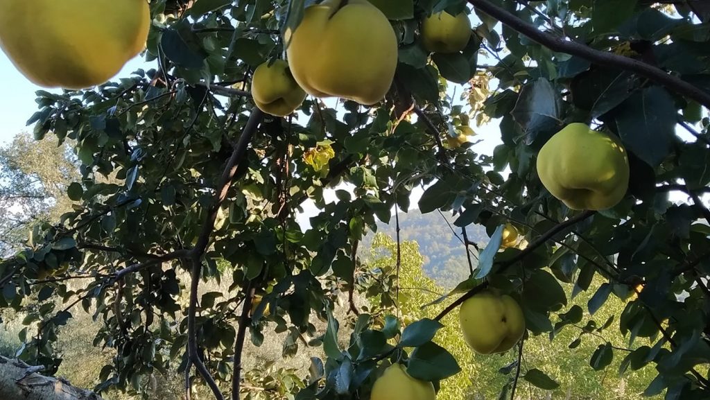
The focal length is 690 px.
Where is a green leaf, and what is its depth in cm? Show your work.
Position in the image: (648, 124)
Edges: (648, 88), (648, 164)
Size in the image = 164 - 88 = 76 px
Actual size: about 6.6 cm
Distance = focal length * actual size / size in the image = 690 * 6.6 / 76 = 59.9 cm
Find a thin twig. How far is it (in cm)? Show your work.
Position in the image: (519, 258)
Edges: (435, 317), (593, 211)
Size in the image = sqrt((593 - 435)^2 + (317 - 211)^2) = 190 px
Actual size: about 21.1 cm
Distance = focal length * actual size / size in the image = 690 * 21.1 / 190 = 76.6 cm
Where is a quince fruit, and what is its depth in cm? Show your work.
Position in the image: (584, 168)
Edges: (542, 146), (626, 189)
Size in the image = sqrt((626 - 542)^2 + (189 - 146)^2) = 94 px
Actual size: about 8.6 cm
Distance = focal length * actual size / size in the image = 690 * 8.6 / 94 = 63.1 cm
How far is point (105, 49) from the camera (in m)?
0.429
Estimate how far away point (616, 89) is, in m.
0.630
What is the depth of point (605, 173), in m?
0.622
